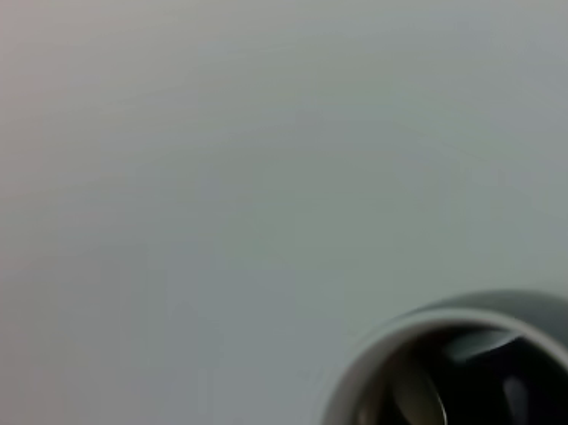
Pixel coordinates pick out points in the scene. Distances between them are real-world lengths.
d(the spot at pixel x=252, y=261, the spot at pixel x=159, y=133): 70 mm
the spot at pixel x=252, y=261 depth value: 355 mm
sensor-to-spot at pixel x=326, y=239 distance: 342 mm
camera-to-spot at pixel x=379, y=253 distance: 331 mm
